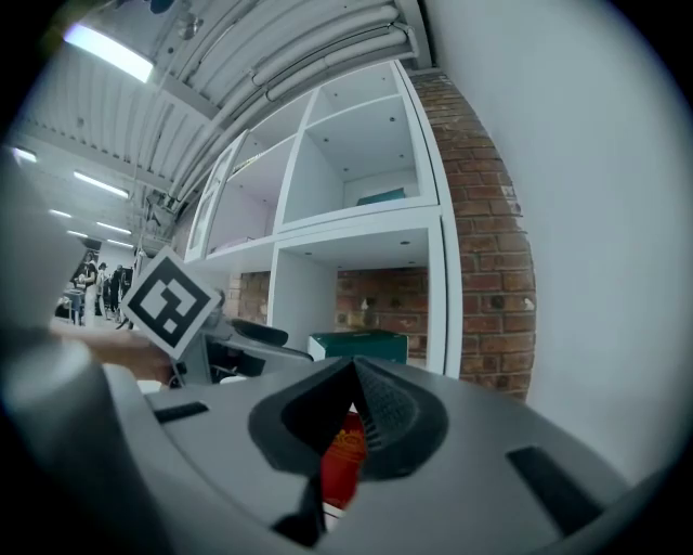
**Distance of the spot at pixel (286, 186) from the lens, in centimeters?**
About 31.7 cm from the camera.

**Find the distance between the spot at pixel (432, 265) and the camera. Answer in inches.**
The depth is 7.0 in.

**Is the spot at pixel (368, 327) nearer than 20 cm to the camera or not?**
no

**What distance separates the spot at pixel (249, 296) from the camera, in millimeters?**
804 mm from the camera.

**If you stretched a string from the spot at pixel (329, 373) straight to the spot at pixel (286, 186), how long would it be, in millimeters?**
362 mm

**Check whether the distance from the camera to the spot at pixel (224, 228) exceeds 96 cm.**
no

